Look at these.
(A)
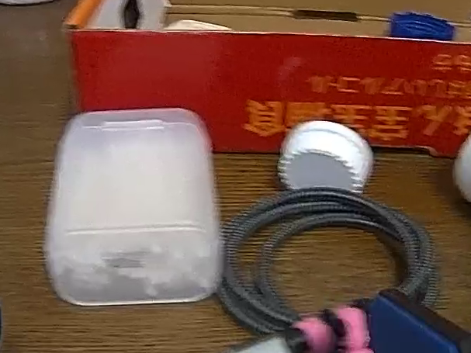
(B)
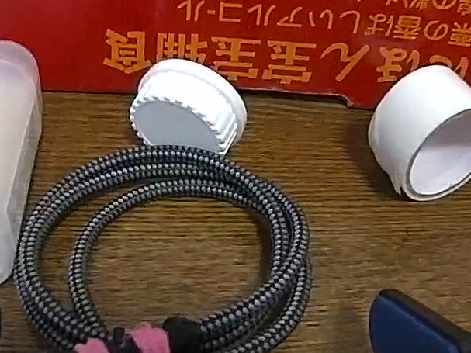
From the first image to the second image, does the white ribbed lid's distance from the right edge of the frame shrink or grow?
Grow
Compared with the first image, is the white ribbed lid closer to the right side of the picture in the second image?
No
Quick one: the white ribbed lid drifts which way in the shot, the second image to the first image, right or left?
Right
